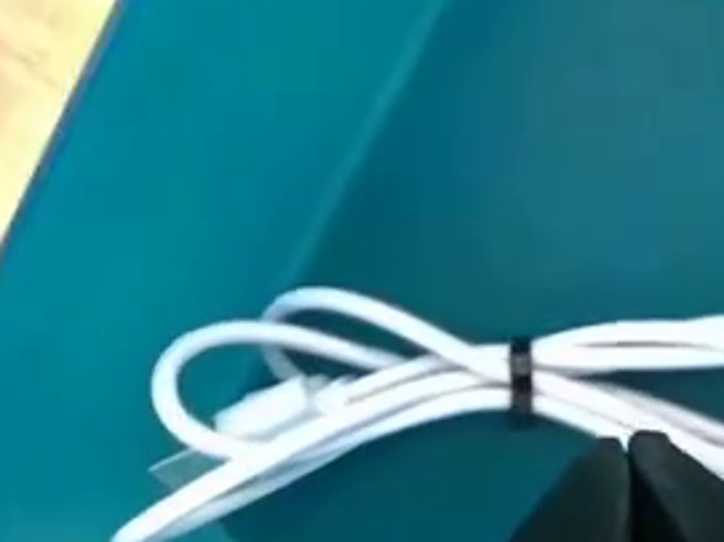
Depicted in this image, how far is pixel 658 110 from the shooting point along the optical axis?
14.6cm

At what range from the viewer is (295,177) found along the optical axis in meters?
0.156

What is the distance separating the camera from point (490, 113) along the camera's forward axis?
0.511 feet

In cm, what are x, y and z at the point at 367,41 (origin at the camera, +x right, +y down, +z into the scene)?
(0.2, -3.9, 15.4)

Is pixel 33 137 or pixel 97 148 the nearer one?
pixel 97 148

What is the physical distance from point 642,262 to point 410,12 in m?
0.061

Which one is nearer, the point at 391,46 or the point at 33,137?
the point at 391,46

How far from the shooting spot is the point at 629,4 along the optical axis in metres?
0.147

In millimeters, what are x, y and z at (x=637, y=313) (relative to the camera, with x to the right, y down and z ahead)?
(49, 7, 148)

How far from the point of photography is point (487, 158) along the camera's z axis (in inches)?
6.15

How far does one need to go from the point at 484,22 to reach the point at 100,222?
0.239 ft

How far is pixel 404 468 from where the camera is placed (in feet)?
0.516

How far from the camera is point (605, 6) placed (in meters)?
0.149

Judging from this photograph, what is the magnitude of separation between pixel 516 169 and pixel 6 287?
0.082 m

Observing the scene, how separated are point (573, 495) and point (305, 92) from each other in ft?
0.294

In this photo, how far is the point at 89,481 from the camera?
5.80 inches
